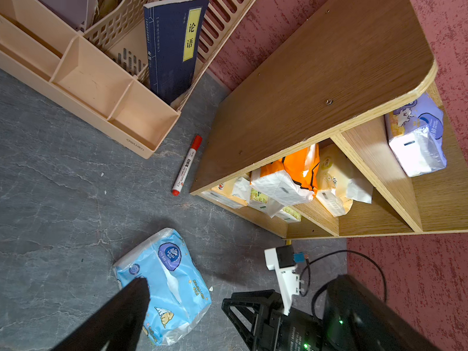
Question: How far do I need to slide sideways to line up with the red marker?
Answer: 12.3 centimeters to the left to line up with the red marker.

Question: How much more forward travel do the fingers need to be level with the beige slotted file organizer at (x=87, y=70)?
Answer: That'd be 29.5 centimeters.

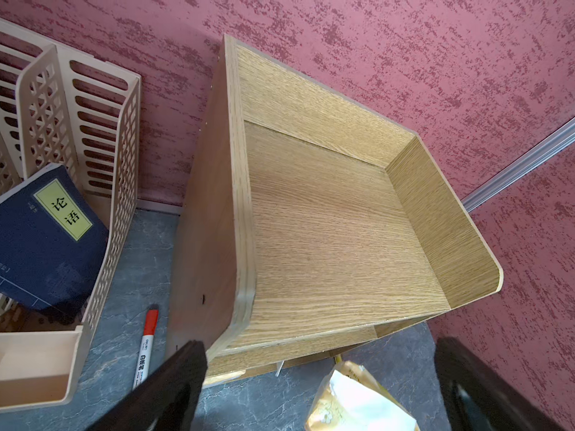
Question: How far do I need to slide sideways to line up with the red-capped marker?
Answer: 28.3 centimeters to the left to line up with the red-capped marker.

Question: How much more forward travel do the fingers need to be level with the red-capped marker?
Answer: That'd be 22.9 centimeters.

